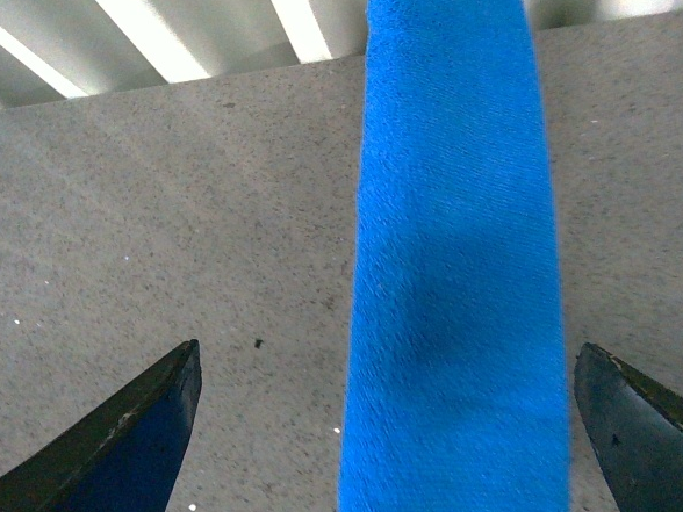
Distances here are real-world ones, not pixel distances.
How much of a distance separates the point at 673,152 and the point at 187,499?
17.42 inches

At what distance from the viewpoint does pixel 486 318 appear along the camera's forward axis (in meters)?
0.186

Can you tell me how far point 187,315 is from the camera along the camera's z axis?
1.298 feet

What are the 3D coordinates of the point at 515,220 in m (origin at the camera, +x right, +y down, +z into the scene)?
(0.077, -0.016, 0.206)

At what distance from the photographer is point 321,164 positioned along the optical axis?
16.56 inches

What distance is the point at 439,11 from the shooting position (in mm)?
250

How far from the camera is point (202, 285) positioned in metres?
0.403

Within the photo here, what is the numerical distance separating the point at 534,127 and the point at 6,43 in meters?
0.523

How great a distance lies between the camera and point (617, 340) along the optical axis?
30.4 centimetres

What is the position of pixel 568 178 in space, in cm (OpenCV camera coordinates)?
(17.6, -6.0, 35.9)

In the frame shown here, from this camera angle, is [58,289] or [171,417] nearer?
[171,417]

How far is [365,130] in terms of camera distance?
0.763 ft

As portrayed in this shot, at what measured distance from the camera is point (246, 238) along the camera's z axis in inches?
16.16

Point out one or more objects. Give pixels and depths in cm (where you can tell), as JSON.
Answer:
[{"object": "speckled grey desktop", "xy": [180, 210], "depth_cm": 44.4}, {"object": "long blue band", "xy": [453, 244]}]

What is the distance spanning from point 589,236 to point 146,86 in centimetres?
50.9

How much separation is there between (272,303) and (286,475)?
0.426 ft

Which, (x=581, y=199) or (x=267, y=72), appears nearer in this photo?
(x=581, y=199)

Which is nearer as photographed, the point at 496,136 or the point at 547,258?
the point at 547,258
